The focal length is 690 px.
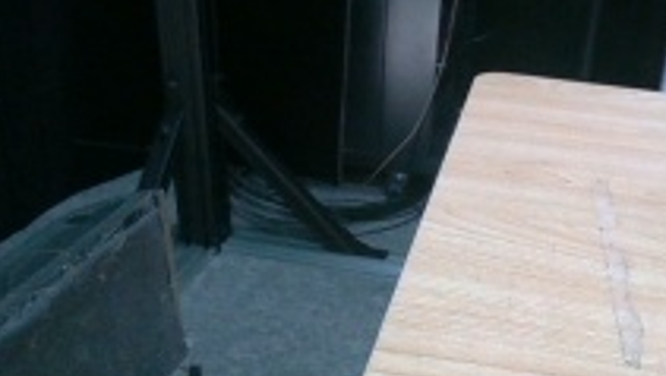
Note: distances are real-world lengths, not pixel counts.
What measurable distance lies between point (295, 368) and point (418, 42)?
2.475 feet

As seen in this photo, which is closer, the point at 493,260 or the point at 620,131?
the point at 493,260

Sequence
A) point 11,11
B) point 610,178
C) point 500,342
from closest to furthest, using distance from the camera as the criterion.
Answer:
point 500,342 < point 610,178 < point 11,11

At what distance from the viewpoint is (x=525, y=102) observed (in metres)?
0.470

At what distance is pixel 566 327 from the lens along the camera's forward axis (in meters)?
0.249

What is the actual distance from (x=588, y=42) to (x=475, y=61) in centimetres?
30.2

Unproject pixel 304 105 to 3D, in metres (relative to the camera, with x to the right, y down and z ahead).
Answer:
(-0.056, -0.183, 1.569)

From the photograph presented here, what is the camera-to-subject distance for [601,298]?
0.866 ft

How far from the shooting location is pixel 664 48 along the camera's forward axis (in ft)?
5.458

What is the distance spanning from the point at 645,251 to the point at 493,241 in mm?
70

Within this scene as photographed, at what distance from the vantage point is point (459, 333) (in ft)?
0.818

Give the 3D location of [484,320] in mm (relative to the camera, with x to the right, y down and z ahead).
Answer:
(58, 51, 255)

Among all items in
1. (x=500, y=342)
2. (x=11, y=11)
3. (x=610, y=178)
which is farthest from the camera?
(x=11, y=11)

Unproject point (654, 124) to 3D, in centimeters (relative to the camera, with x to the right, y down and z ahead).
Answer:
(21.5, -4.2, 43.0)

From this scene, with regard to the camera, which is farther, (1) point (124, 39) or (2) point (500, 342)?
(1) point (124, 39)

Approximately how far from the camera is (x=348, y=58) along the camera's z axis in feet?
5.137

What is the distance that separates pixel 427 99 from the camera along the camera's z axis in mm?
1585

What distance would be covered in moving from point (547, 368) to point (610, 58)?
5.524ft

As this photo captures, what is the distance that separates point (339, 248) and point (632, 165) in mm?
1153

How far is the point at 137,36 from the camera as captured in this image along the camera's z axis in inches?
61.68

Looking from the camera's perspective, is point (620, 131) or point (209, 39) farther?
point (209, 39)

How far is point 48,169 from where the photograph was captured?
1458 millimetres

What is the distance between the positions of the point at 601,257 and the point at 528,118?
16.9cm
